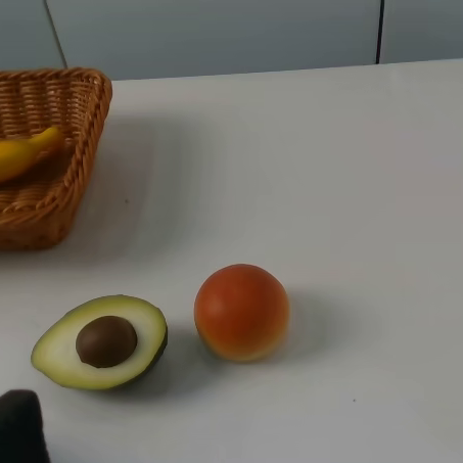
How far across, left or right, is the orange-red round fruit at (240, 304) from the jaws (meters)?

left 0.02 meters

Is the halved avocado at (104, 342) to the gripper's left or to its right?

left

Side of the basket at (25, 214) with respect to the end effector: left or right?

left

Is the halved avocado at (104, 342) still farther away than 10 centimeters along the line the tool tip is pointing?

yes

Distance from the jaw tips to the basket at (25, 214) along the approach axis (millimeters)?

319 millimeters

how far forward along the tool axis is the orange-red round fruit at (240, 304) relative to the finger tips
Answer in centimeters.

26 centimeters

